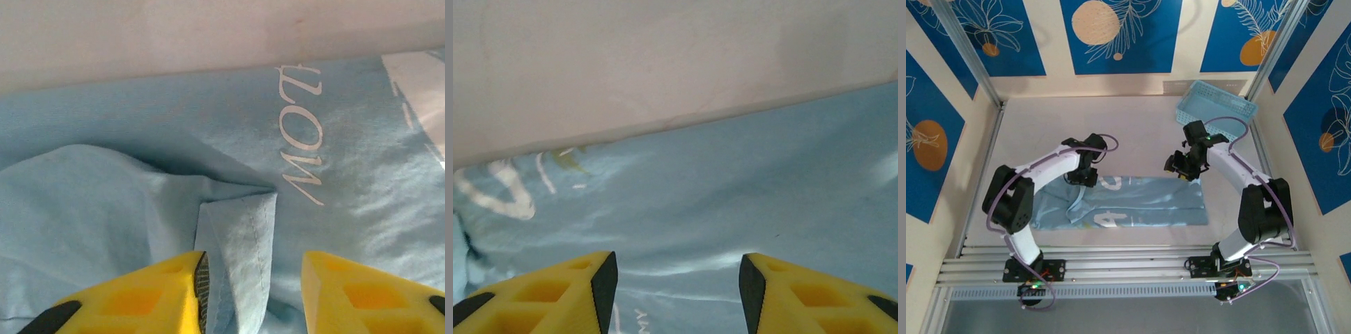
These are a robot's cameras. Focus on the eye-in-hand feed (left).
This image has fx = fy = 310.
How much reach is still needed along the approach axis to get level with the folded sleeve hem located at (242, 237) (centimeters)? Around 1.9 cm forward.
